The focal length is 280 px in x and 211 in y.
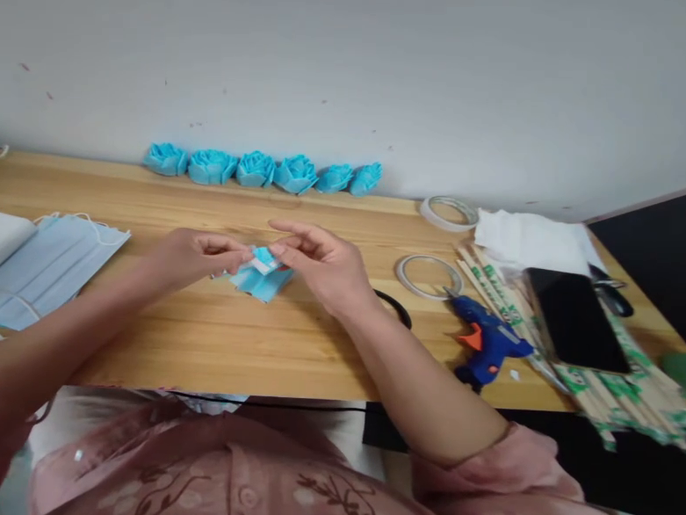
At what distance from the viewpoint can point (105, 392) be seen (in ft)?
0.996

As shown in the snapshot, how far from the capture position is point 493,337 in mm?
384

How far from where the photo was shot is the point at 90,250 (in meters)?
0.239

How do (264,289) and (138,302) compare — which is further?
(264,289)

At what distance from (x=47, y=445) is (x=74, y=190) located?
1.501 ft

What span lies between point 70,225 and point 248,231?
8.70 inches

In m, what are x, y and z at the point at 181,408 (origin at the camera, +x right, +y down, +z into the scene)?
(-0.240, 0.318, 0.361)

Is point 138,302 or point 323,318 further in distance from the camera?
point 323,318

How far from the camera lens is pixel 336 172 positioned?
0.447m

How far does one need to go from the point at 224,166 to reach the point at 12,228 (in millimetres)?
283

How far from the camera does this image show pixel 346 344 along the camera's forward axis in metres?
0.316

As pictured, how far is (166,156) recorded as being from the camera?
1.099 feet

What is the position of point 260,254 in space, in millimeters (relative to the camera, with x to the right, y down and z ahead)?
(-76, -5, 261)

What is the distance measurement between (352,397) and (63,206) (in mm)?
448

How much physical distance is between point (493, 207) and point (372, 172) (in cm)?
25.7

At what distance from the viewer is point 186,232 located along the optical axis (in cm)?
21.8

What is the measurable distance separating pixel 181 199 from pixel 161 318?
22.2 cm

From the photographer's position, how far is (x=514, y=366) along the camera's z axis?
1.307 ft

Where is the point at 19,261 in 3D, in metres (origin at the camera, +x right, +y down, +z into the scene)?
(-0.334, 0.001, 0.199)

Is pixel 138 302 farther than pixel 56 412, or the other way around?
pixel 56 412

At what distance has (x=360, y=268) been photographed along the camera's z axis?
0.270 m
